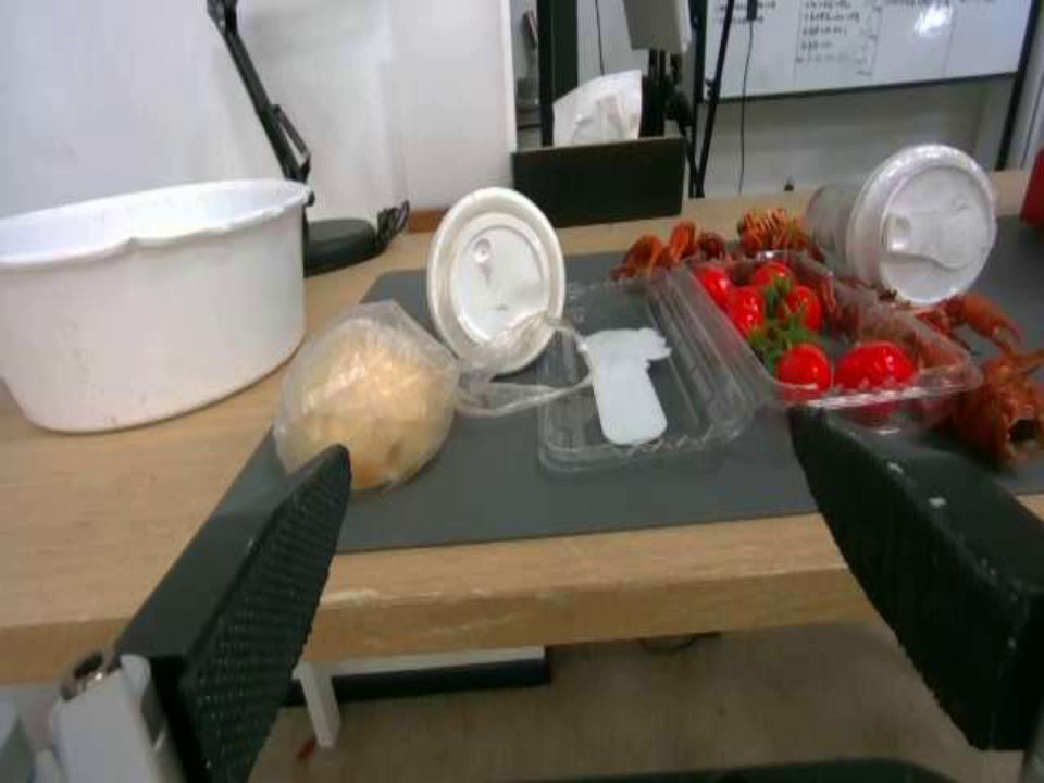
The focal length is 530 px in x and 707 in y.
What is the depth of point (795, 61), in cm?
232.8
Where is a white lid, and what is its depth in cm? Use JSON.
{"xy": [495, 257], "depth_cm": 33.5}
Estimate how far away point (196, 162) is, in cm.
78.6
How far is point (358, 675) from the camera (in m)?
1.10
